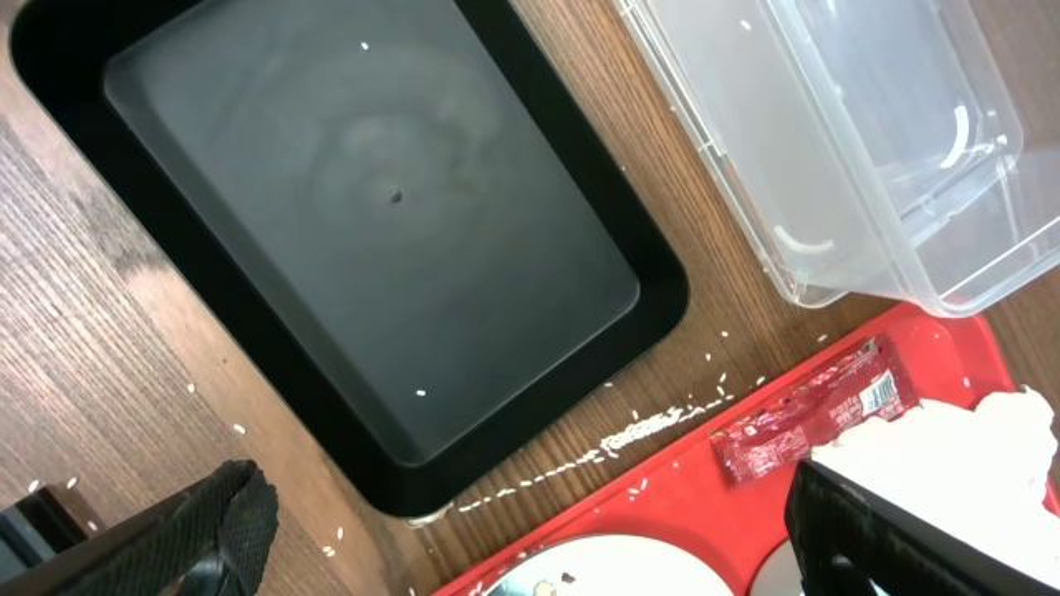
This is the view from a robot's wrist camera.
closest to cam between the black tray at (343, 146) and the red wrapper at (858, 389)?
Looks like the black tray.

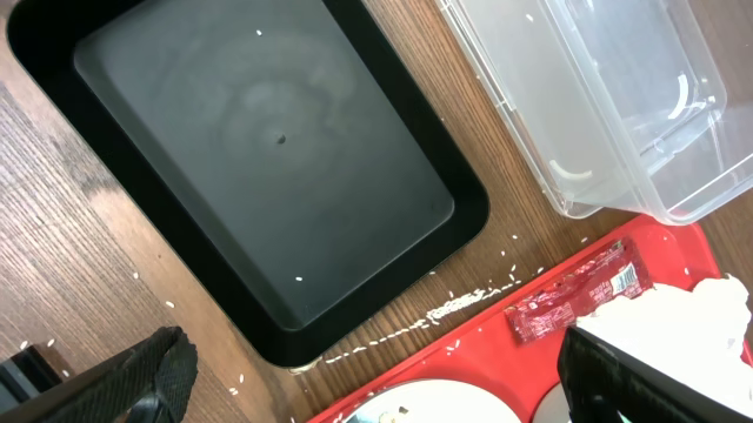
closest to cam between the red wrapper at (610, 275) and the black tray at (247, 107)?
Looks like the black tray.

